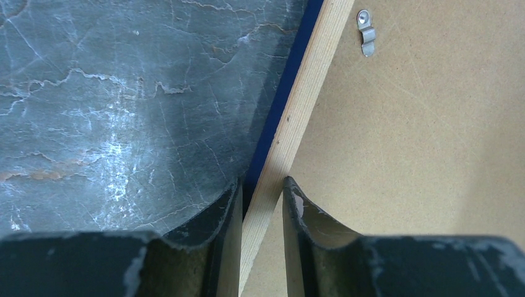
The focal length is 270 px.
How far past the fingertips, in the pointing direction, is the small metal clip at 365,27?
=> approximately 5.7 centimeters
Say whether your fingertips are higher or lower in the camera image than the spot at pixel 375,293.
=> higher
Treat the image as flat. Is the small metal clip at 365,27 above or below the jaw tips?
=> above
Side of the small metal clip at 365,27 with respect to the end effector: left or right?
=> right
